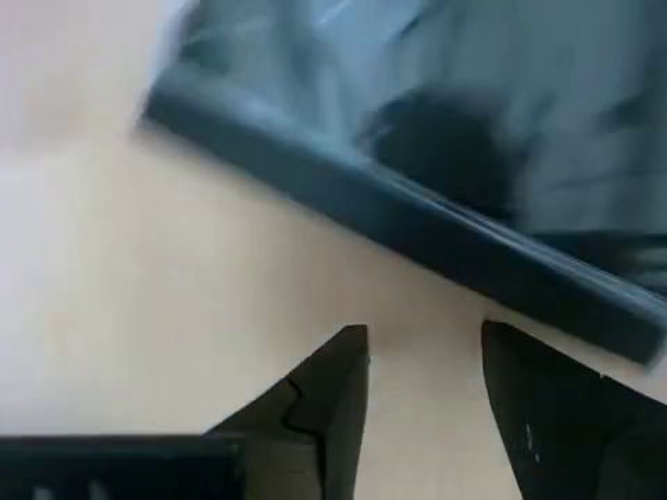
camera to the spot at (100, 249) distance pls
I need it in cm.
11.7 centimeters
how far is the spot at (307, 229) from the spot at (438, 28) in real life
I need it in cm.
5.2 centimeters
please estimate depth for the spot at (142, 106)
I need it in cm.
10.7 centimeters
